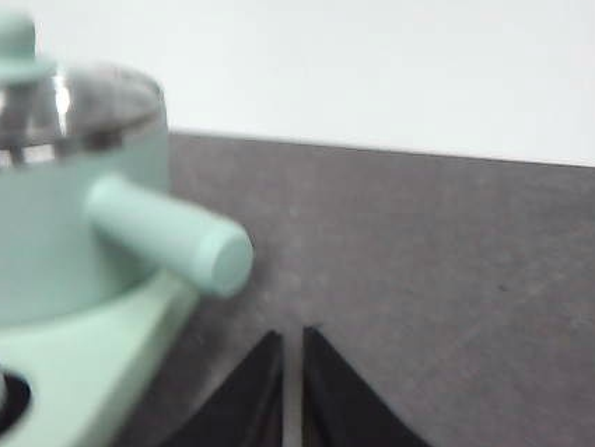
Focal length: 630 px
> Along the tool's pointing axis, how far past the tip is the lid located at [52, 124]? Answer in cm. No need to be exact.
18 centimetres
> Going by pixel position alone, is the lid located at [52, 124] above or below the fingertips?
above
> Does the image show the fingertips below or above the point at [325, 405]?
above
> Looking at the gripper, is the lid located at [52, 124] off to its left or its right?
left
